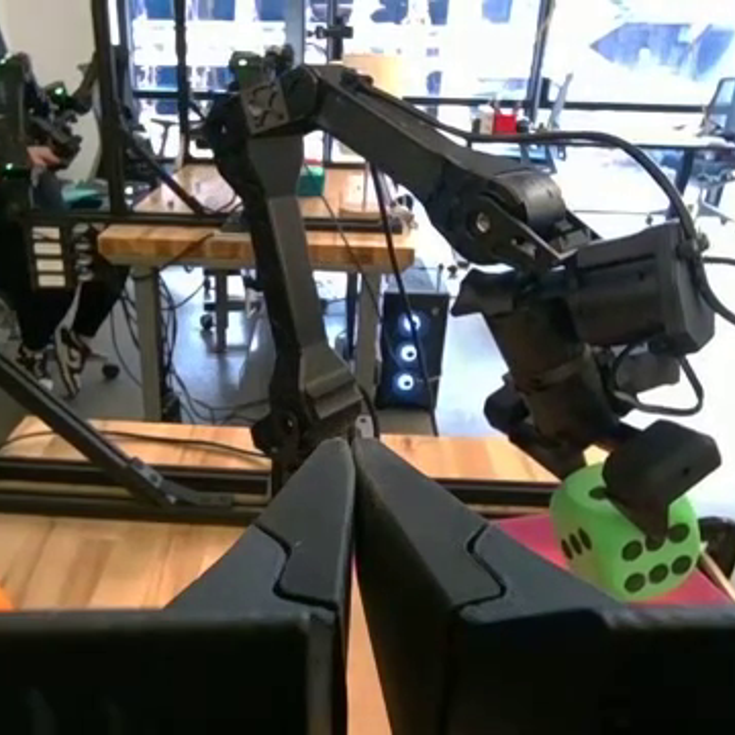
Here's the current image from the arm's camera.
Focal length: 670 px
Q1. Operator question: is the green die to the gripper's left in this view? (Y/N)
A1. N

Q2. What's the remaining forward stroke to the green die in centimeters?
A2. 25.7 cm

